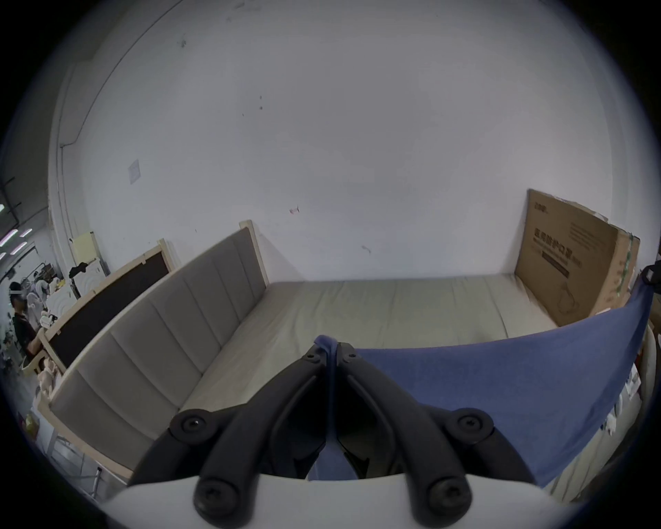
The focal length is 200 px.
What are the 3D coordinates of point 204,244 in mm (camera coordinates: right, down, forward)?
(-829, -139, 1113)

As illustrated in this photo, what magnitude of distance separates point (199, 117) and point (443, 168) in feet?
4.272

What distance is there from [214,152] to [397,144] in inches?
36.42

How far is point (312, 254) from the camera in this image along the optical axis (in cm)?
101.9

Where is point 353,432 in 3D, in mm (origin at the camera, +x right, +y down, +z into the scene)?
(11, 80, 71)

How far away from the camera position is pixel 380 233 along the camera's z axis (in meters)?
0.906

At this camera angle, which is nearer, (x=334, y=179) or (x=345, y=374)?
(x=345, y=374)

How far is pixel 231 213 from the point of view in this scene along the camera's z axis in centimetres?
98.0

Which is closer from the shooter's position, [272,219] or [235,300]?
[235,300]

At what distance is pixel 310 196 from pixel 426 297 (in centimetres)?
70.7

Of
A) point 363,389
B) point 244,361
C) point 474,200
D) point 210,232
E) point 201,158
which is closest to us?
point 363,389

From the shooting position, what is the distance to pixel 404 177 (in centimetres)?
76.8

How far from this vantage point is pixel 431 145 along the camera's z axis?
67.2 centimetres

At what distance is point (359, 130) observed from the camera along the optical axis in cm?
70.4

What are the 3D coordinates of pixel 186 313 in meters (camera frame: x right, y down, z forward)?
(-0.488, 0.163, 0.537)

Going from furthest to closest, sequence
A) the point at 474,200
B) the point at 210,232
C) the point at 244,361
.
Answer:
the point at 210,232 → the point at 474,200 → the point at 244,361

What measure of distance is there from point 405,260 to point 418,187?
14.37 inches

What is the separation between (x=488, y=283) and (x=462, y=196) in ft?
1.518

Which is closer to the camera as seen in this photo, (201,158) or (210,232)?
(201,158)

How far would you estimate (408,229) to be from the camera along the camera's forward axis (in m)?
0.871

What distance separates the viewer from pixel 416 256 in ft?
3.034

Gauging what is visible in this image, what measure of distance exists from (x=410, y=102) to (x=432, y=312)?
0.896m

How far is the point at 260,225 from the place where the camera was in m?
0.988
